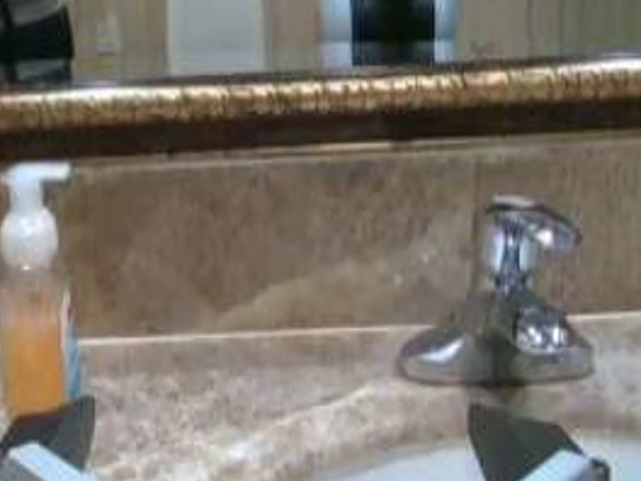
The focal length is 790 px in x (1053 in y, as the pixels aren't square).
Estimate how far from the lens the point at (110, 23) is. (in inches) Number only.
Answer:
93.0
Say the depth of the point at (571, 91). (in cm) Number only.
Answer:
53.5
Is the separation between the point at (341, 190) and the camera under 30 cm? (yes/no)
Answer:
no
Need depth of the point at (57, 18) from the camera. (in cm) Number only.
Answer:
132.3
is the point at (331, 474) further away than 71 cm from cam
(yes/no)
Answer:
no
